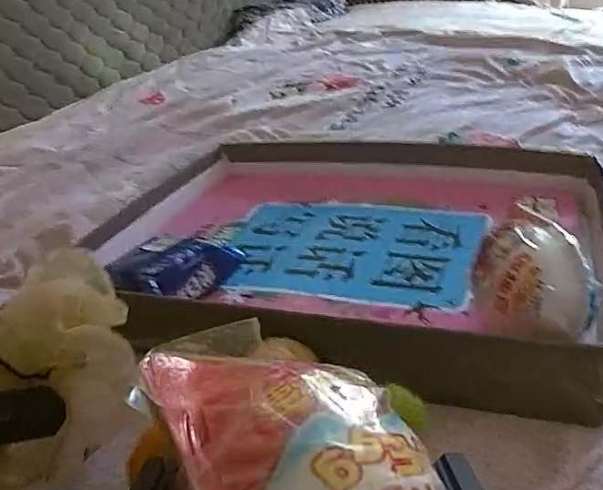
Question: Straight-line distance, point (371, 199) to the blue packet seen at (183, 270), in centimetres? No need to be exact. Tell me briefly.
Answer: Between point (371, 199) and the blue packet seen at (183, 270), the distance is 16 centimetres.

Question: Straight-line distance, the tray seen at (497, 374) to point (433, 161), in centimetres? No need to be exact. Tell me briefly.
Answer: Between the tray seen at (497, 374) and point (433, 161), the distance is 24 centimetres.

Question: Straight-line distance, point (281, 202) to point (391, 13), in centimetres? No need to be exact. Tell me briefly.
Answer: Between point (281, 202) and point (391, 13), the distance is 124 centimetres.

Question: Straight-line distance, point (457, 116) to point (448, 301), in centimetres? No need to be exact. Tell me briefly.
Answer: Between point (457, 116) and point (448, 301), the distance is 33 centimetres.

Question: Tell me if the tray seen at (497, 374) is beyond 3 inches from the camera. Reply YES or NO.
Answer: YES.

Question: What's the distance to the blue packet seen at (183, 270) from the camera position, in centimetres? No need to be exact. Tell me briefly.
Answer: In camera coordinates, the blue packet seen at (183, 270) has a depth of 29 centimetres.

